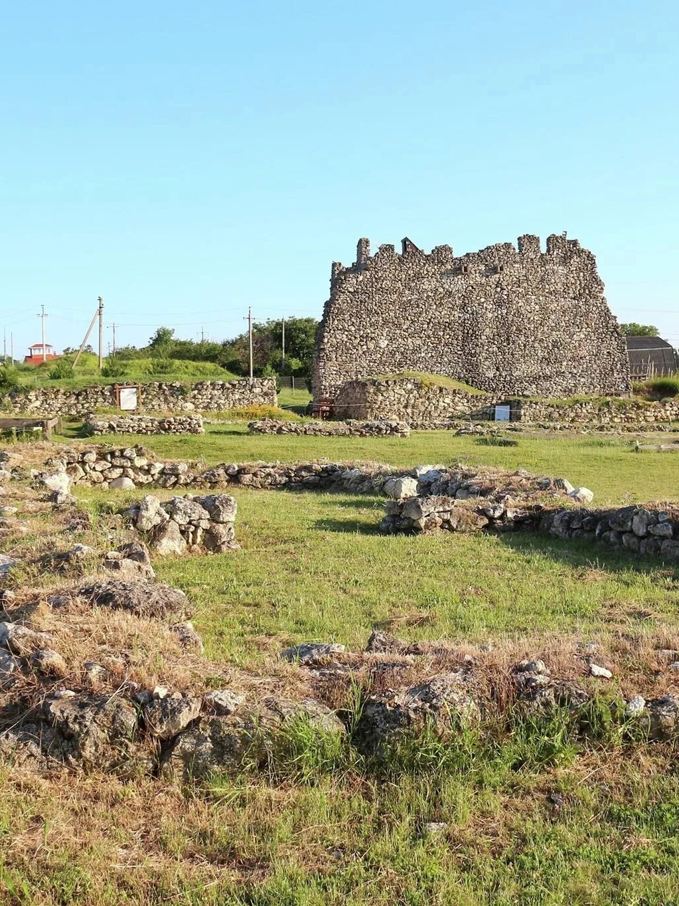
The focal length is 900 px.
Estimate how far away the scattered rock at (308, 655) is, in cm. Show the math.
Edge pixels: (279, 652), (343, 652)
Real size ≈ 35.9 cm
Size in the image = 343 - 279 = 64 px
Depth = focal length × real size / size in the image = 900 × 35.9 / 64 = 504.8 cm
